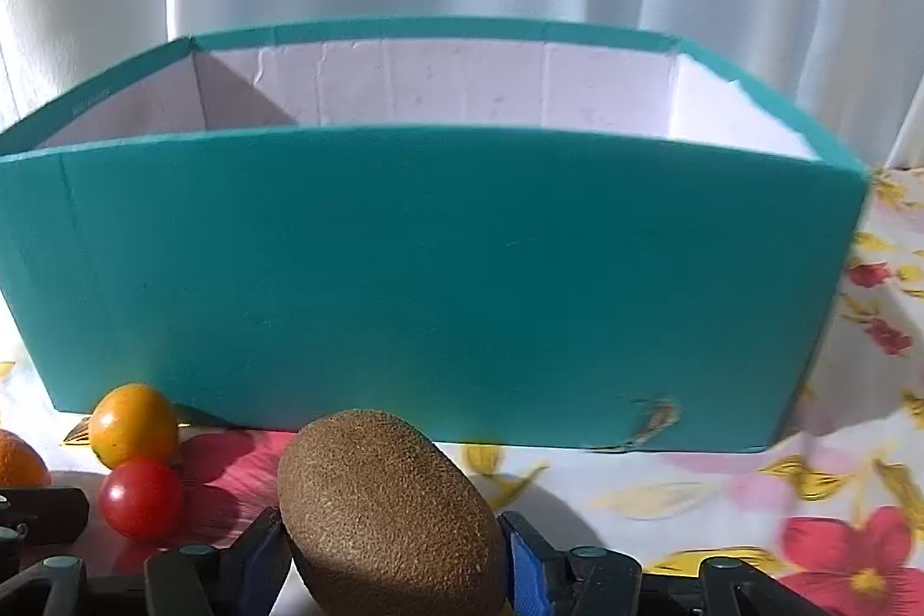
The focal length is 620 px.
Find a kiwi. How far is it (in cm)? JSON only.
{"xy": [398, 546], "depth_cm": 11.3}
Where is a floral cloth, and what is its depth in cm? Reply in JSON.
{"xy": [895, 505], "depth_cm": 16.4}
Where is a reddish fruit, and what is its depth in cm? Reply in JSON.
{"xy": [140, 502], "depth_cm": 17.2}
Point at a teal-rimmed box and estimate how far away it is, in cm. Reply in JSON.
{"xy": [476, 228], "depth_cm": 15.3}
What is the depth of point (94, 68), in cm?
39.1
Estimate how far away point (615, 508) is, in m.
0.181
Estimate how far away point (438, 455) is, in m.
0.132
